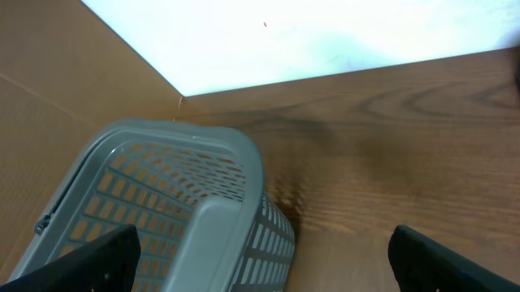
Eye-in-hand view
Operator: How far should I advance the hand so its fingertips are level with the grey basket near column 165, row 177?
Robot: 327 mm.
Operator: Where does the grey basket near column 165, row 177 sit laterally compared with the fingertips?
Robot: Left 172 mm.
